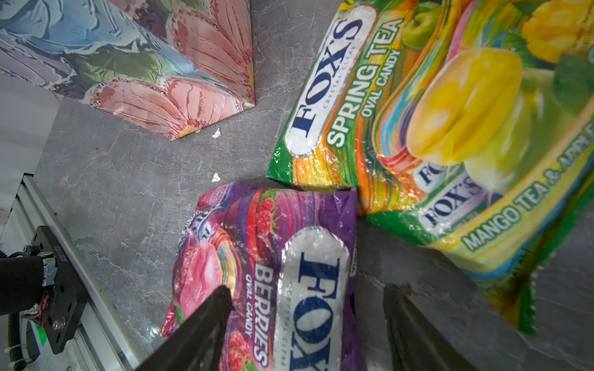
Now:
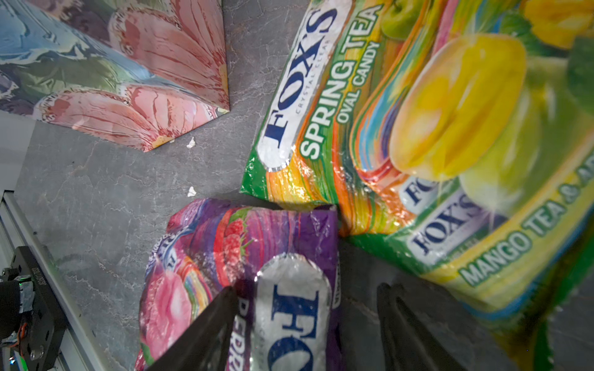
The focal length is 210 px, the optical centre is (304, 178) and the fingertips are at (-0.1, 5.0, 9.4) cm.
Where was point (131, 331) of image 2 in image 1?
[153, 304]
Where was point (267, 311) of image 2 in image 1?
[294, 275]
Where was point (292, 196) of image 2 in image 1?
[316, 180]
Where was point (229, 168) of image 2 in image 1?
[253, 157]
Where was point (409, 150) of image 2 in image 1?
[423, 140]
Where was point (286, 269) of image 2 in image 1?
[312, 240]
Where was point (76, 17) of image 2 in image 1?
[144, 17]
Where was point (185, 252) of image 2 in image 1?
[219, 224]
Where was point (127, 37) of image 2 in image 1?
[179, 35]
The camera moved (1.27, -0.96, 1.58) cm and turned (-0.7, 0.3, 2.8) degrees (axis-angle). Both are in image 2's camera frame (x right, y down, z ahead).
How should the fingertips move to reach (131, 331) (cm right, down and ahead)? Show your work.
In image 1: (153, 304)
Lens distortion: small
Corrected for the turn = (153, 304) rotated by (0.7, -0.3, -2.8) degrees = (159, 308)
Parallax in x = 159 - 131 = 28 px
Pixels from centre = 159 - 304 = -145 px
Depth = (focal length × move right - pixels from centre × move ahead) / parallax = (210 × 1.27 - (-145) × 1.58) / 28 = (266.7 - (-229.1)) / 28 = 495.8 / 28 = 17.7 cm
Right of the camera ≈ -14.7 cm
Down from the camera ≈ 12.2 cm
Offset = (right, down, depth) - fingertips = (-14.7, 12.2, 17.7) - (-0.1, 5.0, 9.4) = (-14.6, 7.2, 8.3) cm
If I closed now, would that point be between the fingertips? no
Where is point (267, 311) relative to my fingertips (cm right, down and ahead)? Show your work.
In image 1: (294, 275)
Lens distortion: small
Corrected for the turn = (294, 275) rotated by (0.7, -0.3, -2.8) degrees = (298, 272)
Parallax in y = 272 - 311 = -39 px
Pixels from centre = 272 - 178 = 94 px
Depth = (focal length × move down - pixels from centre × move ahead) / parallax = (210 × (-0.96) - 94 × 1.58) / (-39) = (-201.6 - 148.52) / (-39) = -350.12 / (-39) = 9.0 cm
Right of the camera ≈ -1.6 cm
Down from the camera ≈ 5.4 cm
Offset = (right, down, depth) - fingertips = (-1.6, 5.4, 9.0) - (-0.1, 5.0, 9.4) = (-1.5, 0.4, -0.4) cm
If I closed now, would that point be between the fingertips? yes
